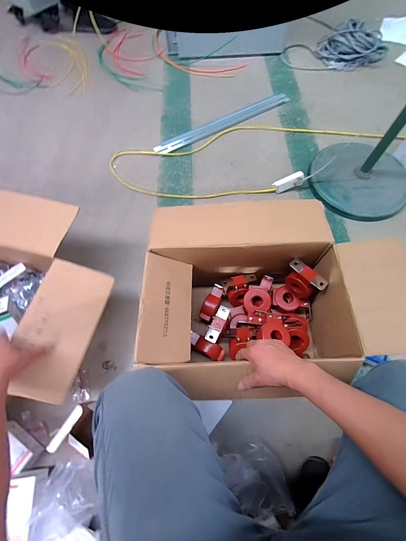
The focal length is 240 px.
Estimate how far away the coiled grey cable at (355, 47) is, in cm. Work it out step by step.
Endpoints: (326, 67), (378, 30)
Real span ~ 35.5 cm
Span in the image = sqrt((378 - 326)**2 + (67 - 30)**2) = 64 px
Distance from the camera = focal length * real span / span in the image = 240 * 35.5 / 64 = 133.1 cm
